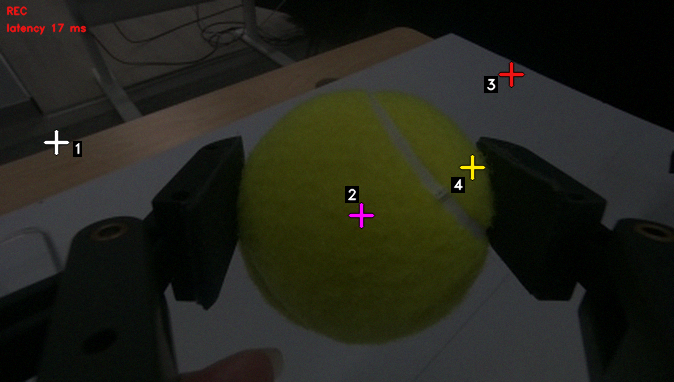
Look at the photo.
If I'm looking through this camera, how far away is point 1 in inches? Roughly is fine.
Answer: It's 53 inches away.
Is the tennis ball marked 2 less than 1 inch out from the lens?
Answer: no
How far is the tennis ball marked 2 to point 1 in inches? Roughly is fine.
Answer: Roughly 68 inches.
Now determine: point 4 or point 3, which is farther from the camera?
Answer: Point 3 is the more distant one.
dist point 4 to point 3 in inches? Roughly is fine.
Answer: Somewhere around 21 inches.
